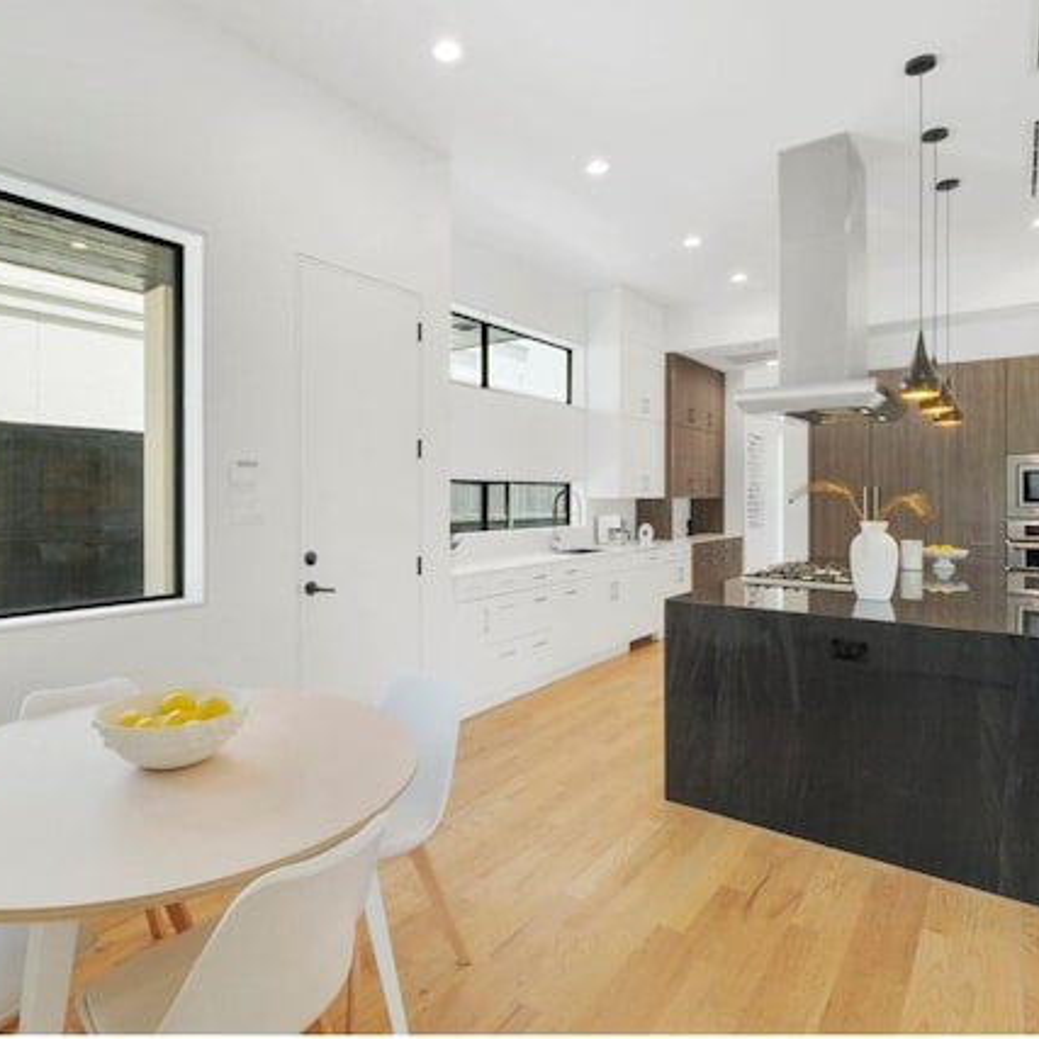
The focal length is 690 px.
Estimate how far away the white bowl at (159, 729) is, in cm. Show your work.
Opposite edges: (93, 725), (245, 710)
Actual span ≈ 30.4 cm
Span in pixels = sqrt((245 - 93)^2 + (725 - 710)^2) = 153 px
Depth = focal length * actual span / span in pixels = 690 * 30.4 / 153 = 137.1 cm
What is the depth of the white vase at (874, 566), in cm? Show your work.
Opposite edges: (874, 520), (874, 602)
Actual span ≈ 33.4 cm
Span in pixels = 602 - 520 = 82 px
Depth = focal length * actual span / span in pixels = 690 * 33.4 / 82 = 281.0 cm
